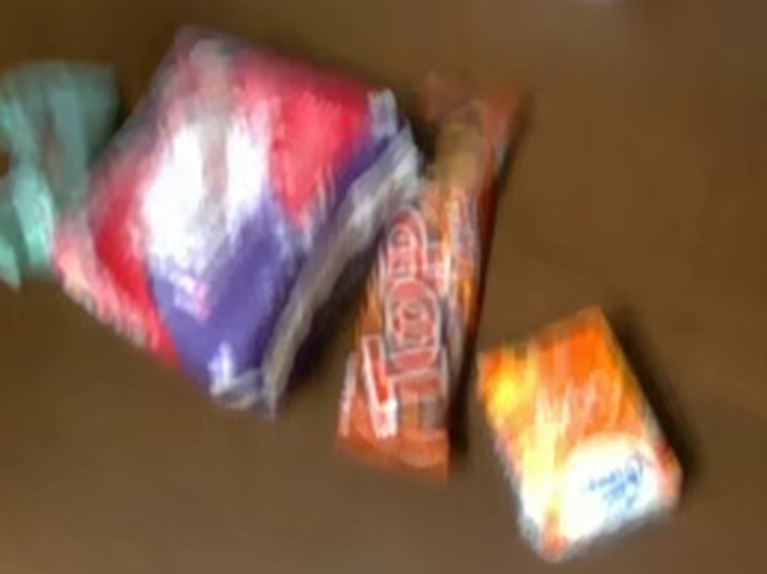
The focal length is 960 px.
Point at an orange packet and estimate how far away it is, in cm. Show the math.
Position in the image: (596, 474)
Endpoints: (531, 339), (616, 531)
Apparent size = √((616 − 531)² + (531 − 339)²) = 210 px
Physical size ≈ 7.7 cm
Depth = focal length × physical size / apparent size = 960 × 7.7 / 210 = 35.2 cm
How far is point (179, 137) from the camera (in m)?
0.41
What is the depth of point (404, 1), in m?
0.49
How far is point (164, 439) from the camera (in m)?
0.43
